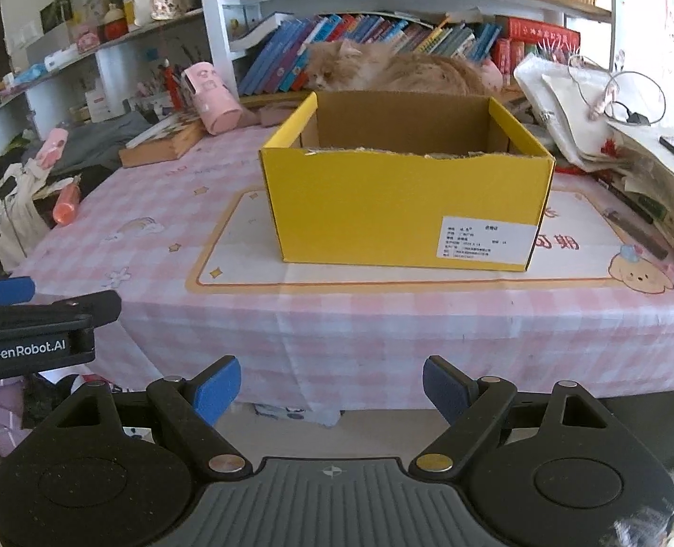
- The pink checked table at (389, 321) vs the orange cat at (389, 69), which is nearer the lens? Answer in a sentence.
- It looks like the pink checked table is nearer.
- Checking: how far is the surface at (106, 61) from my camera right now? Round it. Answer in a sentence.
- I'd estimate 29 inches.
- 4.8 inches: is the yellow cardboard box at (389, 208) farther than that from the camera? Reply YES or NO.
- YES.
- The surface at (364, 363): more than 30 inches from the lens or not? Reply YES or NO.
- NO.
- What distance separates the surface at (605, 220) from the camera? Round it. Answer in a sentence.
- That's 14 inches.
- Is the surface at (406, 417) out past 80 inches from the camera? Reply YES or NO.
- NO.
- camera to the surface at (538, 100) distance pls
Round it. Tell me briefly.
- Somewhere near 20 inches.
